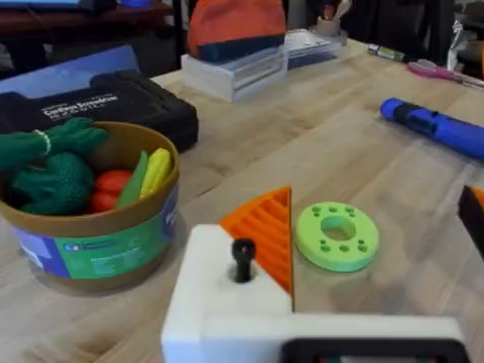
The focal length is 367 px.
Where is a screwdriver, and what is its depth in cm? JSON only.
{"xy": [444, 129], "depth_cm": 57.6}
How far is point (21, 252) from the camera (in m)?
0.340
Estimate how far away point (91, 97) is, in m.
0.466
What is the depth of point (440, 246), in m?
0.410
